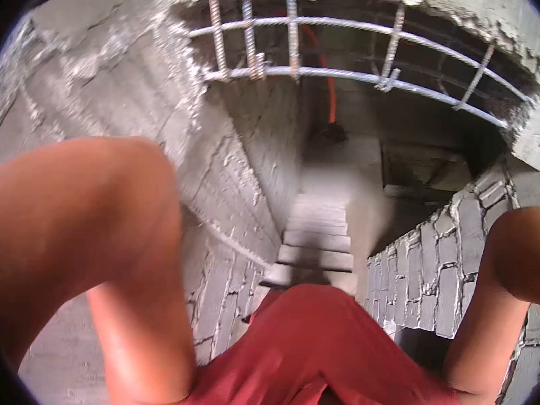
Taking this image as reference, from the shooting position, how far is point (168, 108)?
0.297 metres

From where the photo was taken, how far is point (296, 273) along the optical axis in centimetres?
165.1

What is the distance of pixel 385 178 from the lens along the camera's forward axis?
314.3cm

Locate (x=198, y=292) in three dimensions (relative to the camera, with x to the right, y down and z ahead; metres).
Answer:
(-0.247, 0.305, 0.629)

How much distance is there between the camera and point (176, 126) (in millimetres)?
327

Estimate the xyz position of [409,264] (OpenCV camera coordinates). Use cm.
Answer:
(106.6, 48.7, 127.3)

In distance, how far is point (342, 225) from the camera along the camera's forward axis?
7.230 ft

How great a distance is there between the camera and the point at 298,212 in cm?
241.8

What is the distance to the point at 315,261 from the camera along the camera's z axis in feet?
5.567

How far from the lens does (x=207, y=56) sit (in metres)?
0.329

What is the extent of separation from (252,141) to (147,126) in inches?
26.71

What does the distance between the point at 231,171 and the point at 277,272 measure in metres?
1.141

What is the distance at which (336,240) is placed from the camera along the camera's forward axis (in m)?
1.908

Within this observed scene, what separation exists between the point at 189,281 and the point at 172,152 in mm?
407

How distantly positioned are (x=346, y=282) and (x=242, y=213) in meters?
1.227

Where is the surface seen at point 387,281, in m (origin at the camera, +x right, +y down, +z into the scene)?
(1.119, 0.775, 1.661)
